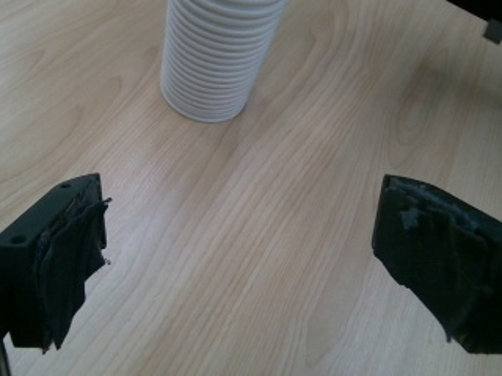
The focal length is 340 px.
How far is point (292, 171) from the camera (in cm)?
25.9
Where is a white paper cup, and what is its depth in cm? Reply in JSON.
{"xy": [220, 30], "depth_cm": 19.6}
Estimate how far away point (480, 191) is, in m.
0.283
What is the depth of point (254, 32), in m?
0.200
